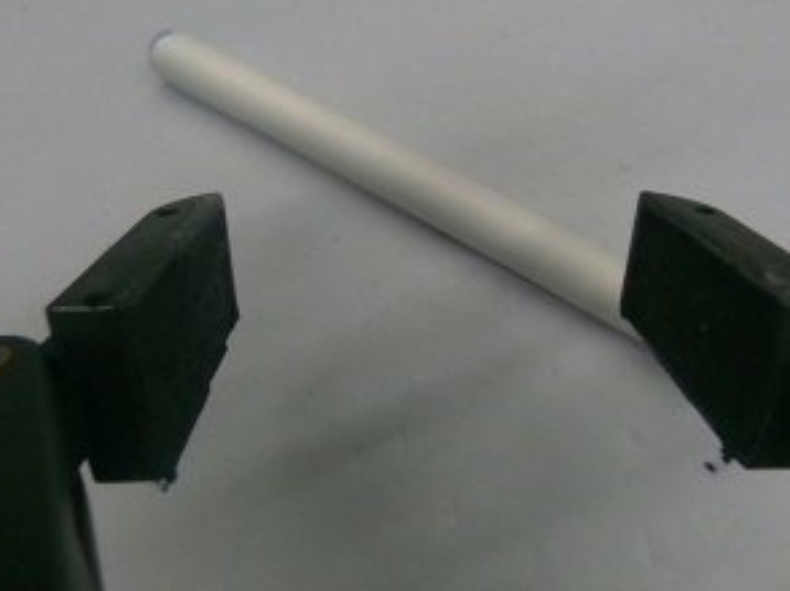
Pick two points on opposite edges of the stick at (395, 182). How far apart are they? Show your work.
Actual span ≈ 1.2 cm
Endpoints: (386, 200), (413, 151)
Span in the image = sqrt((413 - 386)^2 + (200 - 151)^2) = 56 px
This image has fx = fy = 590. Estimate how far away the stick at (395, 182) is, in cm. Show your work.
Depth = focal length * actual span / span in the image = 590 * 1.2 / 56 = 12.6 cm
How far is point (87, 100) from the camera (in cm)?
14.4
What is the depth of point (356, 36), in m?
0.150
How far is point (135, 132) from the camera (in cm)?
14.1
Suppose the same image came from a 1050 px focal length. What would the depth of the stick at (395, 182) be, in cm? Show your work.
Depth = focal length * actual span / span in the image = 1050 * 1.2 / 56 = 22.5 cm
